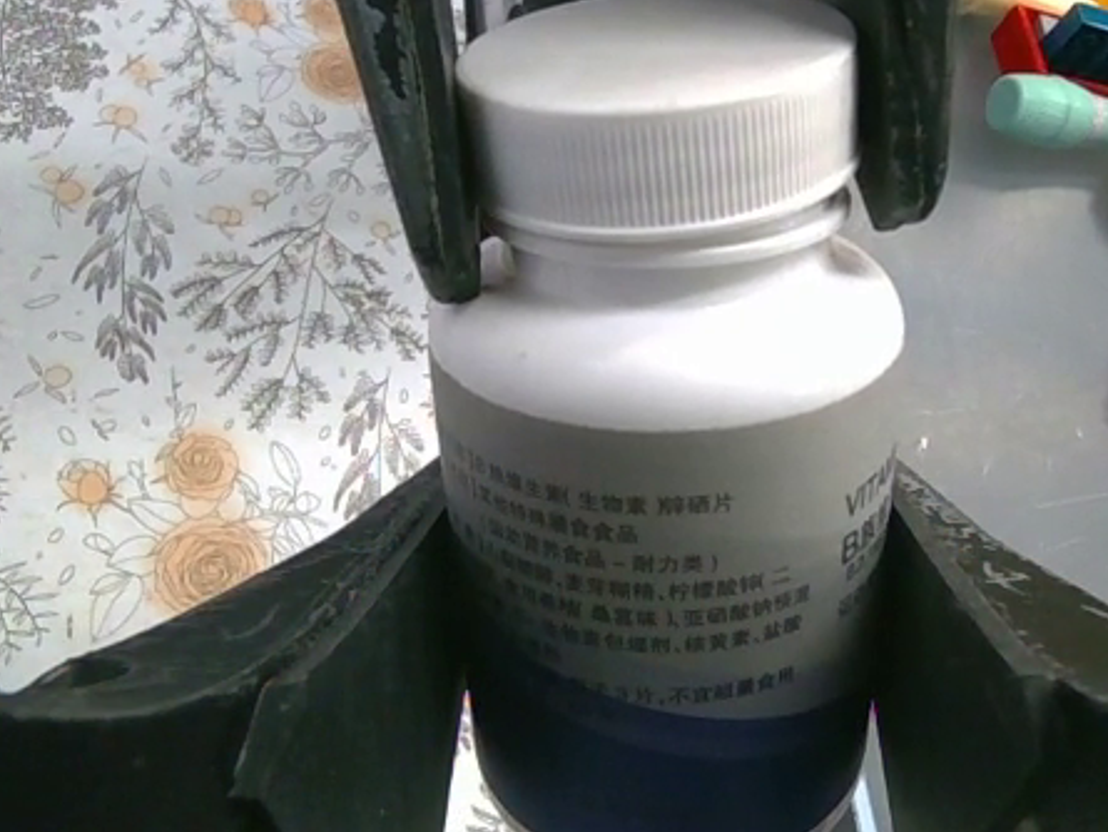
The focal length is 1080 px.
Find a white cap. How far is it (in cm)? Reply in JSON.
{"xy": [661, 98], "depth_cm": 8.7}
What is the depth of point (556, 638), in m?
0.106
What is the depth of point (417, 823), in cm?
10.9
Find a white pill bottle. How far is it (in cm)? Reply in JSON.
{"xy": [661, 359], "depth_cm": 9.3}
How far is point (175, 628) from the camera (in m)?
0.085
